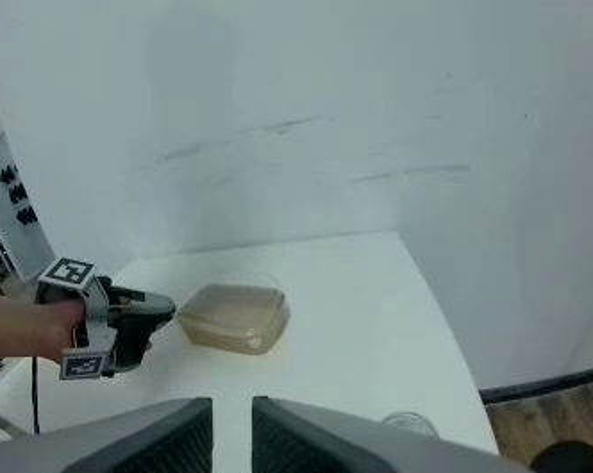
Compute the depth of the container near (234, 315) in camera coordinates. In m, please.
around 0.387 m

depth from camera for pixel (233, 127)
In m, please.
around 0.607 m

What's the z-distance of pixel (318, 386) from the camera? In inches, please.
around 12.4 in

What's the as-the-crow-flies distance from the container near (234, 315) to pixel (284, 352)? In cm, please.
around 9.3 cm

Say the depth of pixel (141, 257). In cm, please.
around 76.4 cm

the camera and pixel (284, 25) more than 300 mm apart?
yes

